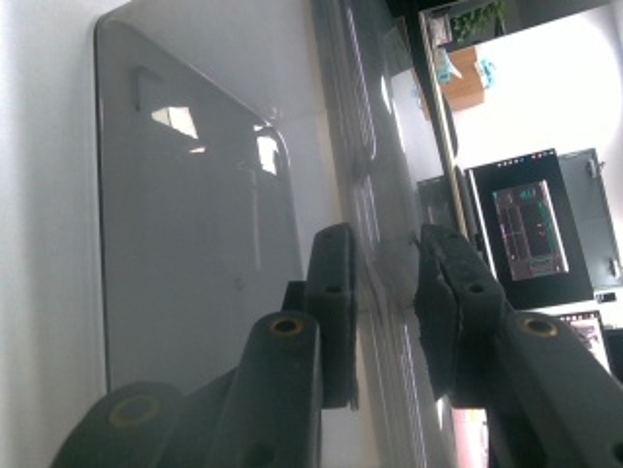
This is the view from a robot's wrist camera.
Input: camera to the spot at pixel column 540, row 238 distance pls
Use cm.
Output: 156.9
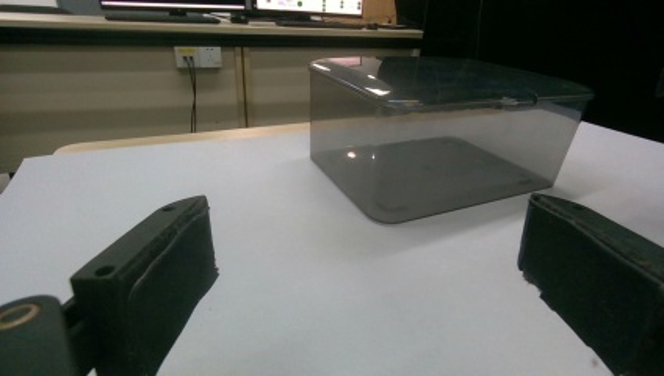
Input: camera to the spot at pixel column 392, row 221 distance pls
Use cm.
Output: 27.5
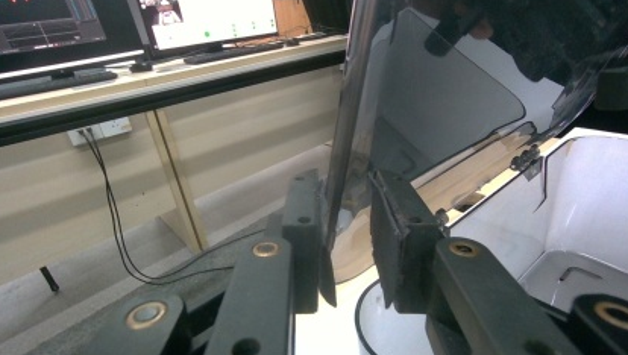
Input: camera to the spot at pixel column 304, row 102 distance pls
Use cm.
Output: 153.9
